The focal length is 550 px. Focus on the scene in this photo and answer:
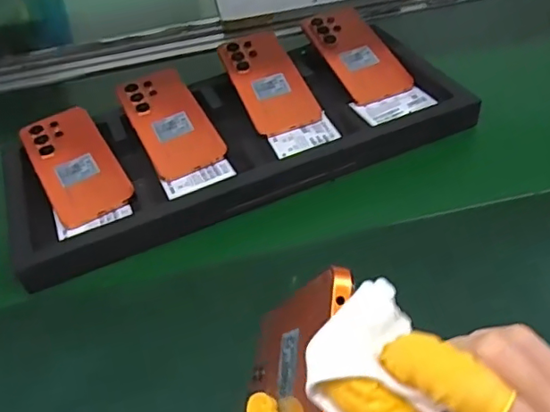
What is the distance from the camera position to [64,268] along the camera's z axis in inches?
19.60

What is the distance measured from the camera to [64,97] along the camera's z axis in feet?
4.451

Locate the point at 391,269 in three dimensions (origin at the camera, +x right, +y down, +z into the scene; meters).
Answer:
(0.095, 0.052, 0.451)

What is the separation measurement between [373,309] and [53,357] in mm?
312

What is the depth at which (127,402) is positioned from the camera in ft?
1.350

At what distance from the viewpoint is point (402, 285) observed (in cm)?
43.2

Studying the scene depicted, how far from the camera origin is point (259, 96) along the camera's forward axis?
2.064ft

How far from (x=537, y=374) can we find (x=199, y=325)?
31.0 centimetres

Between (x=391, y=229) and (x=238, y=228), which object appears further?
(x=238, y=228)

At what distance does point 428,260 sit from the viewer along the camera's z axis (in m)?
0.450

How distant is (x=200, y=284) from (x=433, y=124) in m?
0.285

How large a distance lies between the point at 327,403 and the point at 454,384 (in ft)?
0.152

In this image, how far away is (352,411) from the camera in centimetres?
19.4

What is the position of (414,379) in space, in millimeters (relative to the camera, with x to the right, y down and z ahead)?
(48, 59, 189)

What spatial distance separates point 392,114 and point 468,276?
23.7cm

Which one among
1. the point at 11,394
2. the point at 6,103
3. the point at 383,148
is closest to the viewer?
the point at 11,394

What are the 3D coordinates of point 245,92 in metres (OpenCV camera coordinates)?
(-0.033, -0.130, 0.631)

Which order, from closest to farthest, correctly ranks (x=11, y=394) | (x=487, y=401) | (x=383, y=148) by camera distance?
(x=487, y=401)
(x=11, y=394)
(x=383, y=148)

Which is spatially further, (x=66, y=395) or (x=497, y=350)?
(x=66, y=395)

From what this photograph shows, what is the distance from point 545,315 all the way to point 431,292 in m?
0.078

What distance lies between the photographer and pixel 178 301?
48.6cm

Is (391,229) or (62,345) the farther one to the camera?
(391,229)

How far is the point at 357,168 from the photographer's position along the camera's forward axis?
1.939 feet
